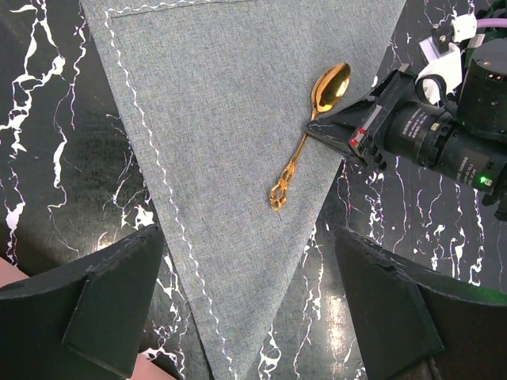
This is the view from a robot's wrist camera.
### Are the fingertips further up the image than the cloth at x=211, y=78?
no

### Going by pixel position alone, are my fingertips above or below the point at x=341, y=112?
below

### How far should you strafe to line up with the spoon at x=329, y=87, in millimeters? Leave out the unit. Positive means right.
94

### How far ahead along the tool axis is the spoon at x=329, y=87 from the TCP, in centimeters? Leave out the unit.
26.8

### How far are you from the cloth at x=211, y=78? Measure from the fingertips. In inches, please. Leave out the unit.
10.7

